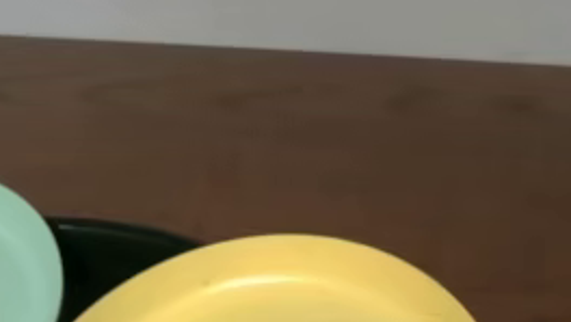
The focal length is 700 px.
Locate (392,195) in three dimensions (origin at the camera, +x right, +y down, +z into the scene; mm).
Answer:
(65, 21, 423)

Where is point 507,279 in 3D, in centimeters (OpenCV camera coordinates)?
(11.4, 6.1, 35.8)

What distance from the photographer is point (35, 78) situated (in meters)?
0.561

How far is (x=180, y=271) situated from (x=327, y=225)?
11.3cm

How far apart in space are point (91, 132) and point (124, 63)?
11.4 cm

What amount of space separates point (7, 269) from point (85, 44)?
0.333m

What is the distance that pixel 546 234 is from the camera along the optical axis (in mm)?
389

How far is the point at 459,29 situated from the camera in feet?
1.890

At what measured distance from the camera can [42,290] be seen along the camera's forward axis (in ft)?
1.034

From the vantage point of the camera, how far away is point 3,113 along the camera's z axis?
20.28 inches

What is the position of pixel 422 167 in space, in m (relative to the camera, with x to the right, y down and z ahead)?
(0.088, 0.004, 0.449)

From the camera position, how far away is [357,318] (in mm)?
288

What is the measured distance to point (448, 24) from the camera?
1.887 ft

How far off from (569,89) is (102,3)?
0.396 meters

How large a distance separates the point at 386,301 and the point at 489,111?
0.267m

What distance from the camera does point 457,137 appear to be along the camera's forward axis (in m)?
0.481

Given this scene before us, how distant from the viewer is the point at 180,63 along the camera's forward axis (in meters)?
0.585

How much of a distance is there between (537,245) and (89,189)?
0.263 metres
